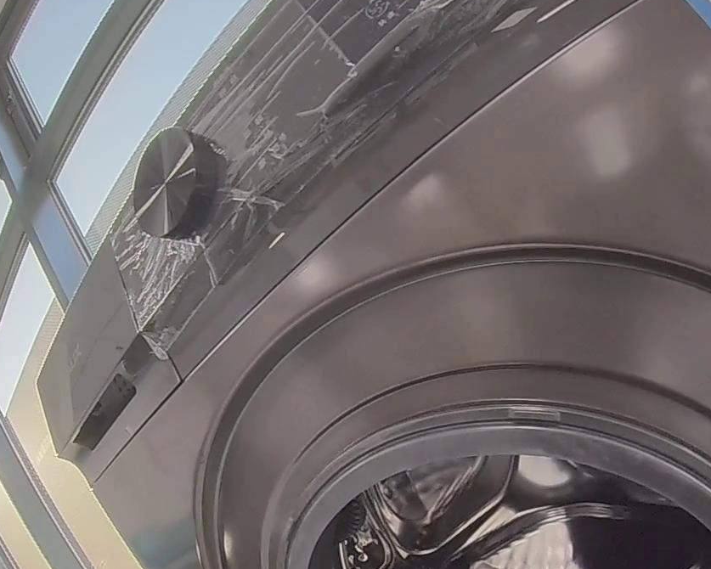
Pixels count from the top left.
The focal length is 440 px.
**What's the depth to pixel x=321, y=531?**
About 22.8 cm from the camera.

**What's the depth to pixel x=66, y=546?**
About 186.0 cm from the camera.

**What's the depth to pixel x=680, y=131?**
About 14.1 cm from the camera.

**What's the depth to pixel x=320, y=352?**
About 22.0 cm from the camera.

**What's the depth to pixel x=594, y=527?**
About 41.6 cm from the camera.

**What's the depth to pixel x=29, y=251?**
About 157.0 cm from the camera.

